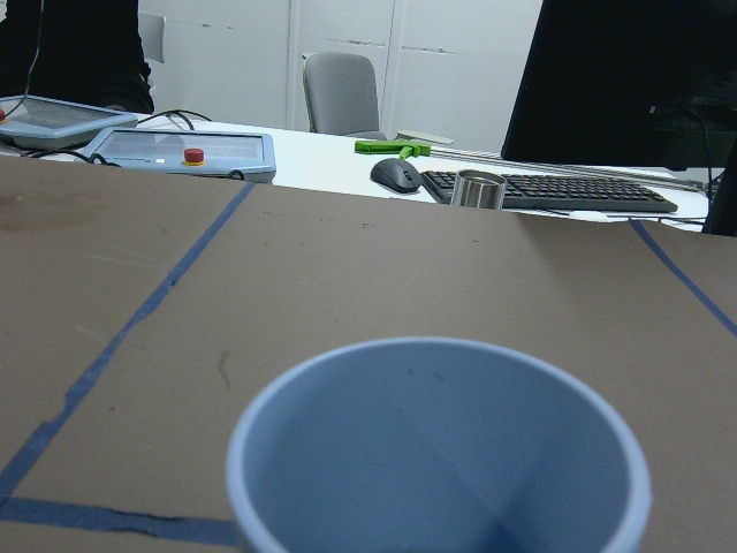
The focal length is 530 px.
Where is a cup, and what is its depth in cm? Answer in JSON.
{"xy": [400, 444], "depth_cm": 15.9}
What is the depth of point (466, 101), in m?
2.382
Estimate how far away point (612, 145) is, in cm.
64.5
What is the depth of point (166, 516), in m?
0.204
